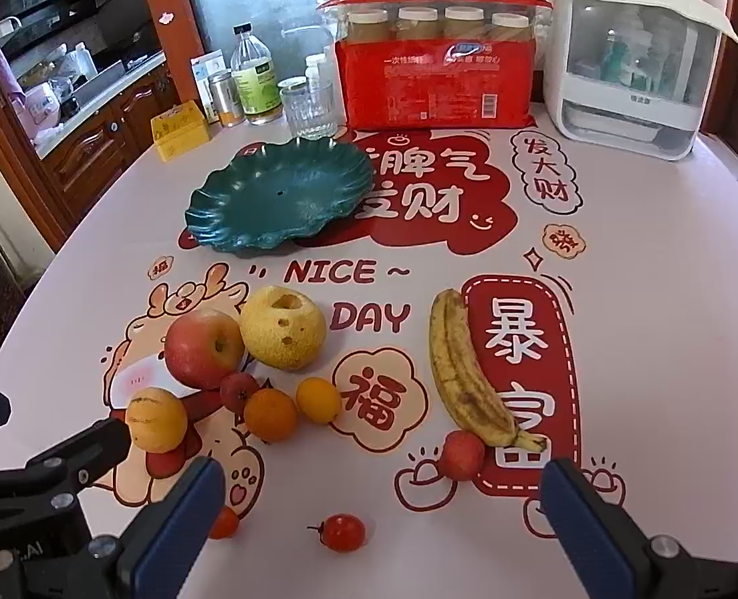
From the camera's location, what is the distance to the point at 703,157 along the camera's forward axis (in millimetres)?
524

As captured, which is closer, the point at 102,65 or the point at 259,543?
the point at 259,543

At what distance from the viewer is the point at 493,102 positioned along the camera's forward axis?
0.544 meters

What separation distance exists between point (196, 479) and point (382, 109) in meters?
0.579

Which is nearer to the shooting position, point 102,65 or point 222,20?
point 222,20

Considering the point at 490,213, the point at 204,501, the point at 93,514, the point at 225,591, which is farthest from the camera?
the point at 490,213

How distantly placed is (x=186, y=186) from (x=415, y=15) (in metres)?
0.420

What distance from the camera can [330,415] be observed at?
287 mm

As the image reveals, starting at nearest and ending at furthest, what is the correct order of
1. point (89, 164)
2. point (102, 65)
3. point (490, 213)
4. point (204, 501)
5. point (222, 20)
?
point (204, 501)
point (490, 213)
point (222, 20)
point (89, 164)
point (102, 65)

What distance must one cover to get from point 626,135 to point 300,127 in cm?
51.2

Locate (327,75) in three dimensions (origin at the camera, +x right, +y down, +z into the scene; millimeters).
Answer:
(-70, -378, 609)

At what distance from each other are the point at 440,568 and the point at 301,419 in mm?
154

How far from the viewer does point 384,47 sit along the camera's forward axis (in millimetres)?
487

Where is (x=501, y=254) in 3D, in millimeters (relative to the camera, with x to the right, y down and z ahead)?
(133, -47, 398)

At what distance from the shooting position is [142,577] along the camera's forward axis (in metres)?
0.059

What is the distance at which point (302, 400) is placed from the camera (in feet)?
0.956

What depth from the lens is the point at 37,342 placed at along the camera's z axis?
0.409 meters

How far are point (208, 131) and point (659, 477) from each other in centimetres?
86.8

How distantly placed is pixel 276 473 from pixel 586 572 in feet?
0.817

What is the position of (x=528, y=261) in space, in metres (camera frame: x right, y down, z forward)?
(0.159, -0.041, 0.388)

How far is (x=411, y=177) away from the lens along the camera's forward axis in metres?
0.505

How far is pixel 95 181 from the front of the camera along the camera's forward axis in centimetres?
132.0

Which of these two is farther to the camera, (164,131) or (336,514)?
(164,131)
